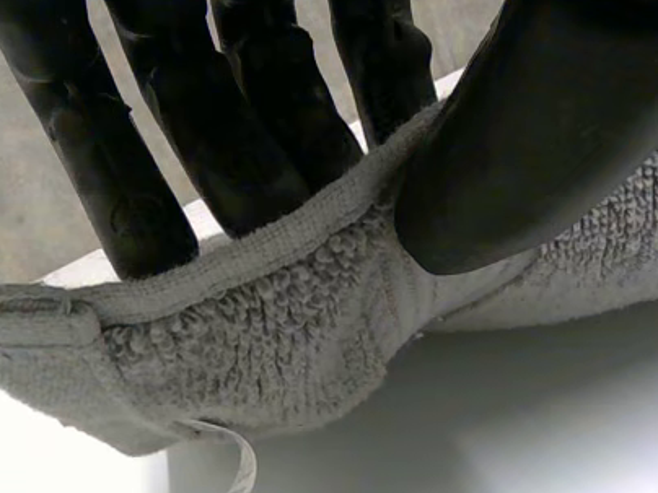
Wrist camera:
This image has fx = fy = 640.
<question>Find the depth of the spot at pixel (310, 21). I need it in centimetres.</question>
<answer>62.4 cm</answer>
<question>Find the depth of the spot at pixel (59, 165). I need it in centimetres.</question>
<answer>59.3 cm</answer>
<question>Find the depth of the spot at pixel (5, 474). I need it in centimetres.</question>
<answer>31.6 cm</answer>
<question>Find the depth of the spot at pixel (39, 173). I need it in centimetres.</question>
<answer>58.9 cm</answer>
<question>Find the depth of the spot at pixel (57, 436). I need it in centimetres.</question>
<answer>33.1 cm</answer>
